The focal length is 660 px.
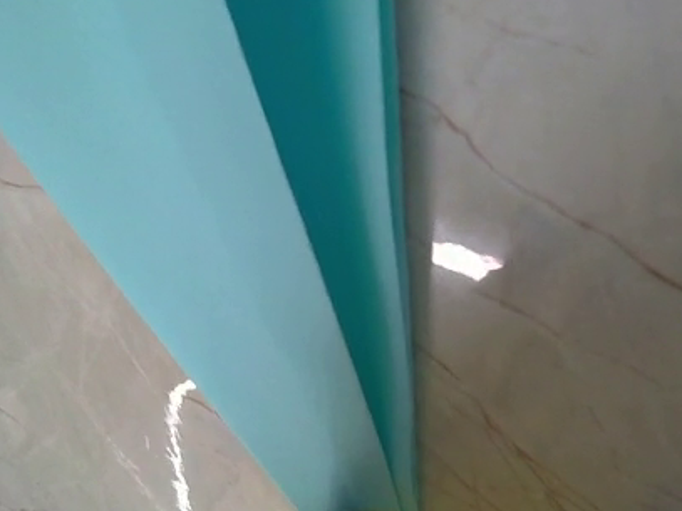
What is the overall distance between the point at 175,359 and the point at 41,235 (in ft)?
0.12

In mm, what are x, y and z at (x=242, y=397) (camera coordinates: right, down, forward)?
(-14, 21, 94)

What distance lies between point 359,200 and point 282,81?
1.5 centimetres

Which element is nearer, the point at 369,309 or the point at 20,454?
the point at 369,309

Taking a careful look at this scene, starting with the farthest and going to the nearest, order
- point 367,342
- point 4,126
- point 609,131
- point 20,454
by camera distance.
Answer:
point 20,454
point 4,126
point 367,342
point 609,131

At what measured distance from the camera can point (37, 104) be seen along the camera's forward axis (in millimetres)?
100

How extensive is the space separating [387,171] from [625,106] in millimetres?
23

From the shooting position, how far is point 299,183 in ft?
0.24

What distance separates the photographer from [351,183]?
69mm

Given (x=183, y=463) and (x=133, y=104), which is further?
(x=183, y=463)

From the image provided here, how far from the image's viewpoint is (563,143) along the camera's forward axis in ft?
0.19

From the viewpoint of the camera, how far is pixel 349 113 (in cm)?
6.7

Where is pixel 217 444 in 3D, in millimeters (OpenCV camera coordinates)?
(-20, 31, 104)

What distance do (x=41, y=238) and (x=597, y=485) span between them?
0.317 feet

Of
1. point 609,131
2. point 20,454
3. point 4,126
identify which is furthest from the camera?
point 20,454

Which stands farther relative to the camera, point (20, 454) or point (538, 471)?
point (20, 454)

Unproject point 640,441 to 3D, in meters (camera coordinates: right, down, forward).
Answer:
(0.029, 0.018, 0.062)

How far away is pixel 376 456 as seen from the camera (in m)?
0.08

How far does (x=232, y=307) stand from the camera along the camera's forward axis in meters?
0.09

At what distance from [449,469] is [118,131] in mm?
62

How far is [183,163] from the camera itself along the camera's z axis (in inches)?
3.30

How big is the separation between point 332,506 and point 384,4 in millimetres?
65

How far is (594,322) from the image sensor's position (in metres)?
0.06
